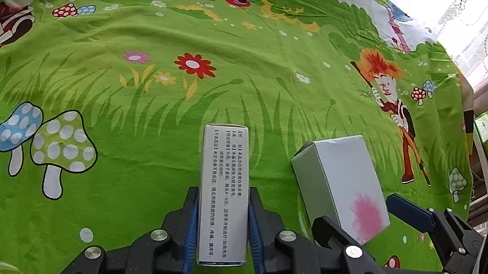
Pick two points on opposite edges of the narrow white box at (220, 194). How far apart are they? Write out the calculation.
True span ≈ 2.4 cm
Edge pixels: (199, 194), (248, 195)
Apparent span = √((248 - 199)² + (195 - 194)²) = 49 px
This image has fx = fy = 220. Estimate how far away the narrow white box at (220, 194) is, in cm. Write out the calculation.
Depth = focal length × true span / apparent span = 220 × 2.4 / 49 = 10.8 cm
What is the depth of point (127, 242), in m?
0.120
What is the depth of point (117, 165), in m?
0.143
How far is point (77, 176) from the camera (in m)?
0.128
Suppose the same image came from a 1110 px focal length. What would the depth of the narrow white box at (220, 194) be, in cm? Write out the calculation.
Depth = focal length × true span / apparent span = 1110 × 2.4 / 49 = 54.4 cm
